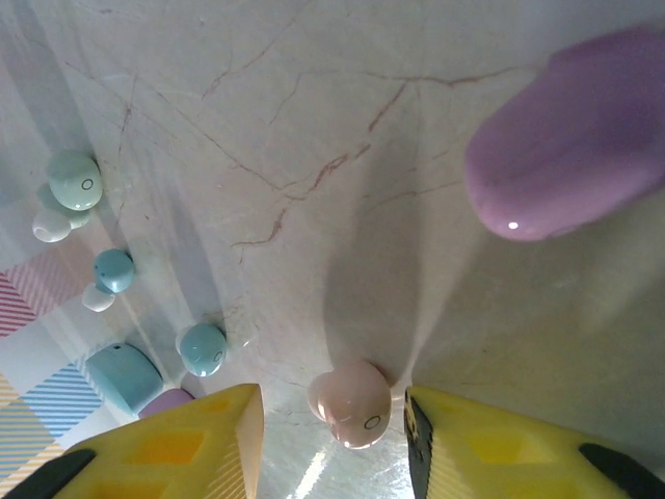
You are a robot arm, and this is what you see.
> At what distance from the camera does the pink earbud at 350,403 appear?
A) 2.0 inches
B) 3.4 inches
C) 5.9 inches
B
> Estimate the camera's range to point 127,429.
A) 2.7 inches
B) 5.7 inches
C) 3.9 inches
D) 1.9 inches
A
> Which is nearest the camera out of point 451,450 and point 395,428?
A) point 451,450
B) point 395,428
A
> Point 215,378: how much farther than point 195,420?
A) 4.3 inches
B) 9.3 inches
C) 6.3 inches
A
